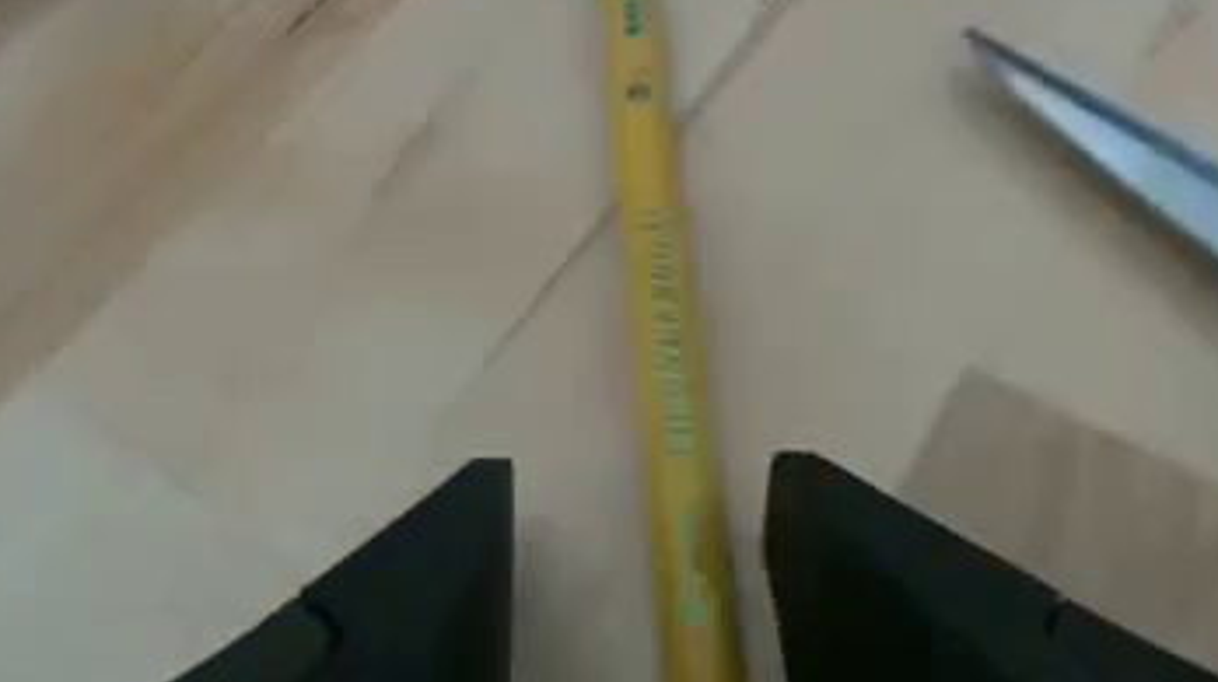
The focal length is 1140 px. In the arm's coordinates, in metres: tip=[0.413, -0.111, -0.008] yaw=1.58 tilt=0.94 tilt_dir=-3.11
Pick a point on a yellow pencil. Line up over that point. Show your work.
Yellow pencil: pixel (645, 306)
Going straight down, the gripper lands at: (651, 513)
Gap right in the picture ~ 0.001 m
Gap up in the picture ~ 0.023 m
Picture right, in the arm's axes = (cos(yaw), sin(yaw)) = (cos(1.58), sin(1.58)) = (-0.009, 1.000)
Picture up, in the arm's axes = (-sin(yaw), cos(yaw)) = (-1.000, -0.009)
Move = gap right * picture right + gap up * picture up = 0.001 * (-0.009, 1.000) + 0.023 * (-1.000, -0.009) = (-0.023, 0.001) m
New position = tip + move = (0.413, -0.111) + (-0.023, 0.001) = (0.390, -0.110) m
Length of the move = sqrt((-0.023)**2 + 0.001**2) = 0.023 m
Lined up before moving (within 0.02 m)? 0.023 >= 0.02, so no
